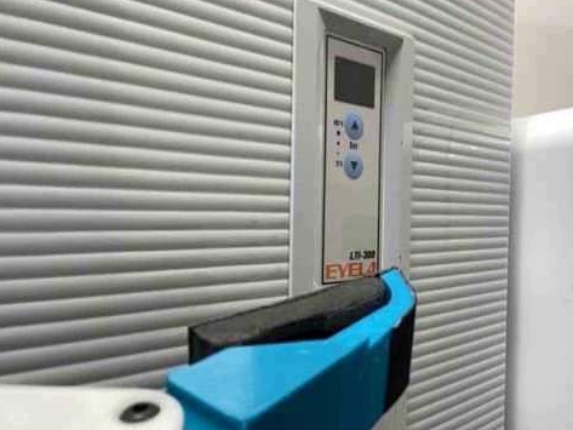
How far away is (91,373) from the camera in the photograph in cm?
14.8

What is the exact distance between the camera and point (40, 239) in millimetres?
139

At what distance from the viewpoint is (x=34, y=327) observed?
14.0cm

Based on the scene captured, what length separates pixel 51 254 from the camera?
14.1cm

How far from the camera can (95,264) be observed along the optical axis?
0.147 m

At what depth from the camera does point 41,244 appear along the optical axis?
140 mm

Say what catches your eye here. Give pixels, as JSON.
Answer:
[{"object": "control panel", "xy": [350, 160]}]

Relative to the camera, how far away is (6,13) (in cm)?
13.3
